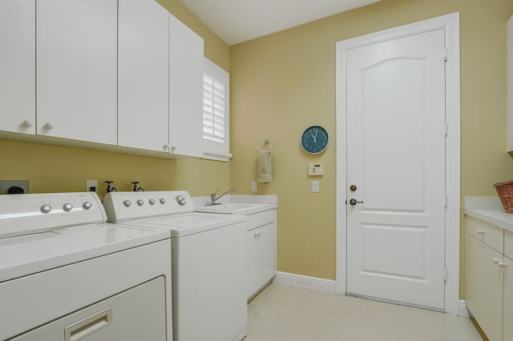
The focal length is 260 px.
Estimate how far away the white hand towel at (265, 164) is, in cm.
286.5
